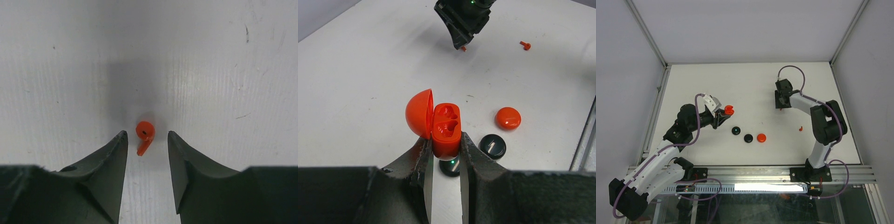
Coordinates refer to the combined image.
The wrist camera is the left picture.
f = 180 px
(1) Can you measure the point at (119, 137) to the tiny red comma-shaped earbud located at (145, 137)? Tell me briefly.
Solution: approx 0.032 meters
(2) quick q: the point at (53, 7) under 0.082 meters from the cam? Answer yes or no.
Solution: no
(3) How far off is the tiny red comma-shaped earbud located at (145, 137) from whoever took this picture? Tell me briefly.
Solution: 0.154 meters, roughly.
(4) What is the direct line distance between the point at (53, 7) and the point at (113, 136)? Answer in a sentence.
Solution: The distance is about 0.107 meters.
(5) Can you tell if the point at (113, 136) is closer to the camera than the point at (119, 137)? Answer yes or no.
Solution: no
(6) Judging from the image, how far is the point at (233, 78) from the point at (146, 137)? Tell me briefly.
Solution: 0.088 meters
(7) Checking: how far is the point at (233, 78) from my camera right now? Answer in a sentence.
Solution: It's 0.152 meters away.
(8) How much distance separates the camera from the point at (153, 43)? Tell me briefly.
Solution: Somewhere near 0.139 meters.
